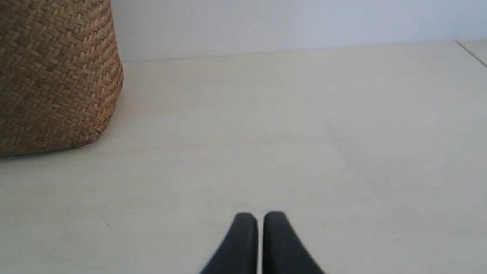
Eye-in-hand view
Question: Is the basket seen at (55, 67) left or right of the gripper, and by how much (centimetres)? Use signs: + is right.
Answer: -20.1

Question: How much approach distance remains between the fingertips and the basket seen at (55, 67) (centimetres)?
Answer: 31.8

